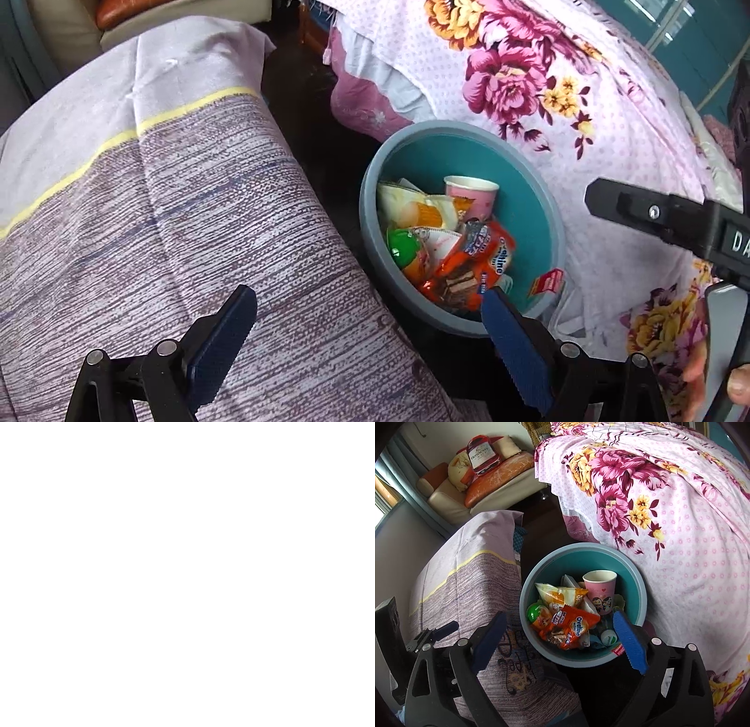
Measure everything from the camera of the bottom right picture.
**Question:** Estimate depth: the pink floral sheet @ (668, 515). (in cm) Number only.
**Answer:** 13.8

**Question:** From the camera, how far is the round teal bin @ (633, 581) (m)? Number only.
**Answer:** 0.247

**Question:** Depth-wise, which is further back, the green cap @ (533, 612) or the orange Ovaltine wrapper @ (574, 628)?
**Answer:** green cap

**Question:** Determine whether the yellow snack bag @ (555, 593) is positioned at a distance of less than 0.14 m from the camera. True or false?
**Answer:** False.

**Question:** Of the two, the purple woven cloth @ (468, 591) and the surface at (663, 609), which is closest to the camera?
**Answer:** surface at (663, 609)

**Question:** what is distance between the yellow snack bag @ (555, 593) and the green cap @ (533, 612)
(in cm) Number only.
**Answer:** 5.8

